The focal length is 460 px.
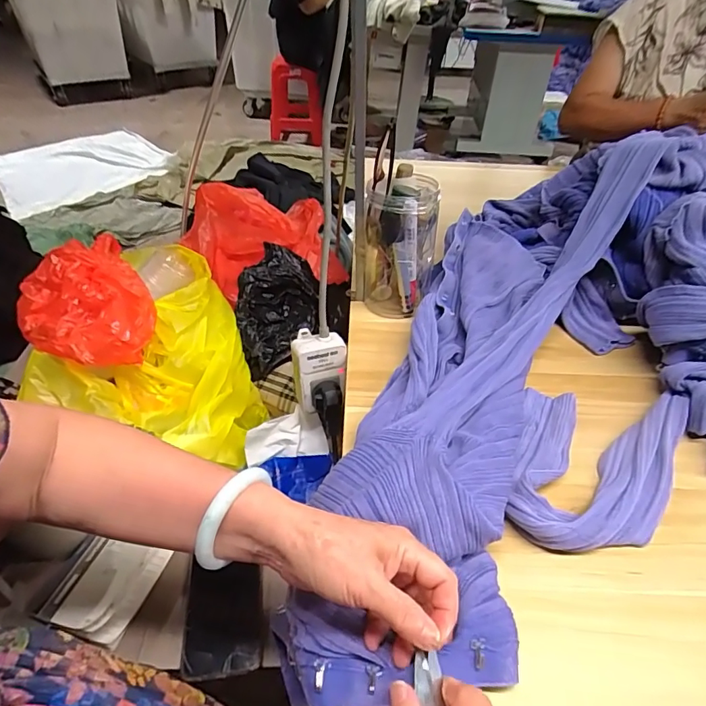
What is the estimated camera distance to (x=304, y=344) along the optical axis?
1.734 feet

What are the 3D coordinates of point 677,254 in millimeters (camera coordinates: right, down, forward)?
(336, -102, 480)

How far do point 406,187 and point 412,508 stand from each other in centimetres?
36.3

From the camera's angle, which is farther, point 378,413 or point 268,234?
point 268,234

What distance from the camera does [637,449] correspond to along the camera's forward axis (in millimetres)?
424

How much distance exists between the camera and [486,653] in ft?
0.953

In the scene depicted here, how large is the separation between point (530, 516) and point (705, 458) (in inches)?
8.16

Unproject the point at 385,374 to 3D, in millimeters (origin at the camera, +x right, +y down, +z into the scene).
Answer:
(35, 24, 510)

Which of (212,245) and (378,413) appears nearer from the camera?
(378,413)

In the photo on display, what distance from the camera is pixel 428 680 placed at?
10.70 inches

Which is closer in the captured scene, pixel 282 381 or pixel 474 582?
pixel 474 582

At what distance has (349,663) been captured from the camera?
300 mm

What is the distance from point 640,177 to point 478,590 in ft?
1.570

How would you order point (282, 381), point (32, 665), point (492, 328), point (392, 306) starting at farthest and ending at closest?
point (282, 381) → point (392, 306) → point (492, 328) → point (32, 665)

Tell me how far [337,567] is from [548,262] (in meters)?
0.450

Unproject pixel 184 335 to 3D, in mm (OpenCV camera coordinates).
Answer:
(-216, -23, 594)

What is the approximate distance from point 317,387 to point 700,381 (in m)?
0.385

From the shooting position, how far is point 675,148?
508mm

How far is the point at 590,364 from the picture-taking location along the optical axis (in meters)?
0.524

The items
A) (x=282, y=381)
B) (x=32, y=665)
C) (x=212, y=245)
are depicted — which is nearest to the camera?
(x=32, y=665)

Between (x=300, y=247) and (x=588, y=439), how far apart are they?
0.513m

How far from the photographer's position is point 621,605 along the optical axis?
1.099 feet

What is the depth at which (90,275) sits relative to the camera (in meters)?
0.562
